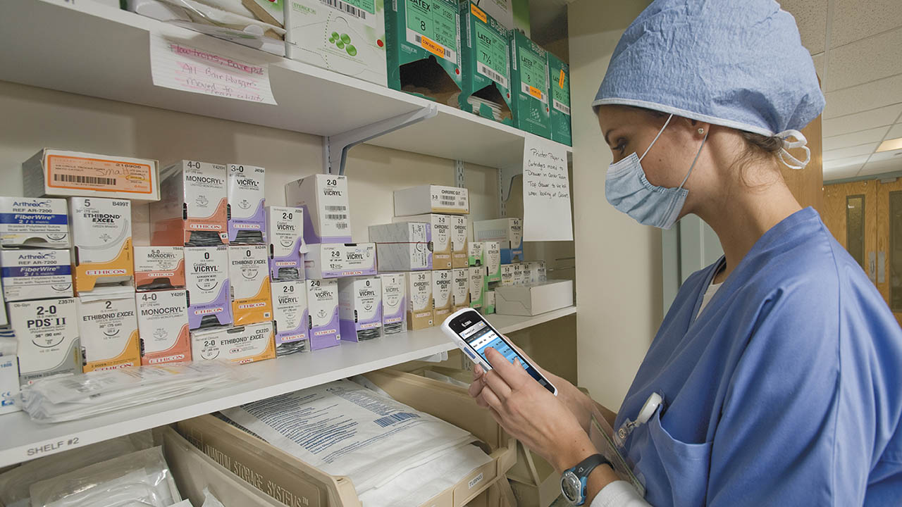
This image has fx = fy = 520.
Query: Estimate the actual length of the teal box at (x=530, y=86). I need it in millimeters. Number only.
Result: 218
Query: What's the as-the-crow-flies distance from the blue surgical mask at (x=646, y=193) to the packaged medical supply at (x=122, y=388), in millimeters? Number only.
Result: 612
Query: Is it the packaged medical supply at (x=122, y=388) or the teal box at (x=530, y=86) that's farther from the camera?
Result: teal box
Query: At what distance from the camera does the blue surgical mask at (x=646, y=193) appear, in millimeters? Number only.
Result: 616
